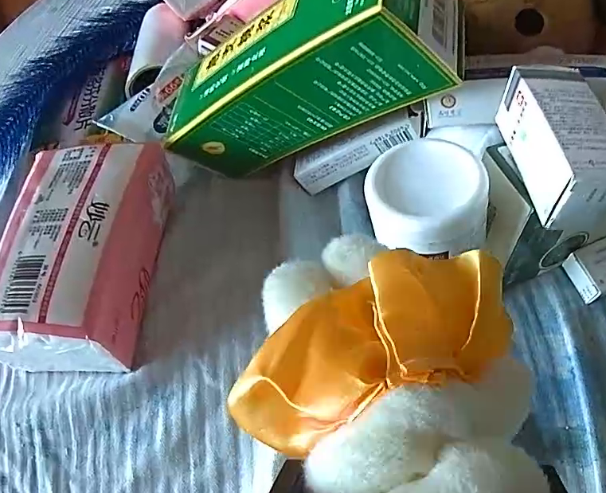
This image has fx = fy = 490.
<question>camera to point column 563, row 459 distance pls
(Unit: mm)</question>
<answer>About 176 millimeters</answer>
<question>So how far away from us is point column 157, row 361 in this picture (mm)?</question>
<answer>About 233 millimeters</answer>
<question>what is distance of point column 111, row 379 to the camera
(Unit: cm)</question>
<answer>About 22.7 centimeters</answer>
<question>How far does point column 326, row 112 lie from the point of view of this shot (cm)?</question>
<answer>About 21.6 centimeters</answer>
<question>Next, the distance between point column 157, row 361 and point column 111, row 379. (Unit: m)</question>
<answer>About 0.026 meters</answer>
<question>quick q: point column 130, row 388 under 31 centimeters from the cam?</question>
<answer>Yes</answer>
